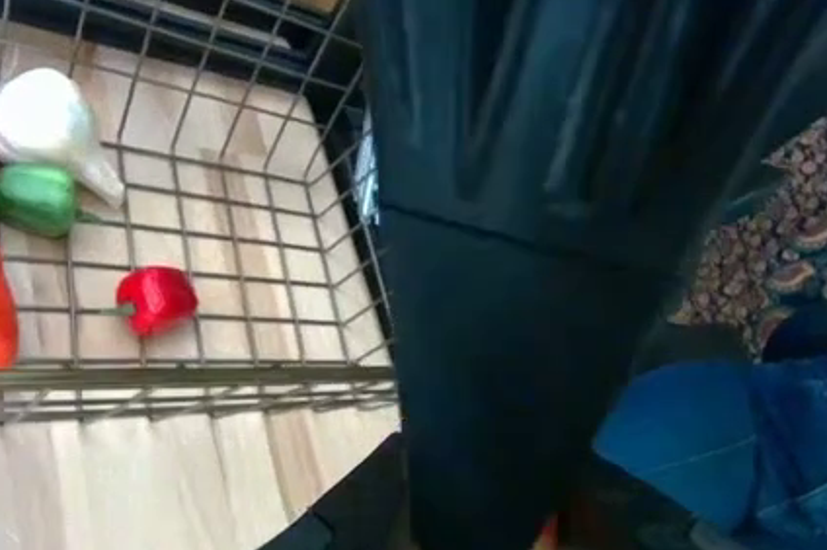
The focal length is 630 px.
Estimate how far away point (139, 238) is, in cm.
32.5
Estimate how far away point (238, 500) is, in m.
0.29
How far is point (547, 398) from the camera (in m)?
0.07
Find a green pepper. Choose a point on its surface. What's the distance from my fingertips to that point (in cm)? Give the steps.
Where the fingertips would meet: at (474, 448), depth ≈ 11.0 cm
Green pepper: at (34, 203), depth ≈ 27.8 cm
Ahead = object depth − fingertip depth = 27.8 − 11.0 = 16.8 cm
Right of the fingertips ≈ -17.9 cm
Down from the fingertips ≈ -7.9 cm
Total distance = √(ahead² + right² + down²) = √(16.8² + (-17.9)² + (-7.9)²) = 25.8 cm
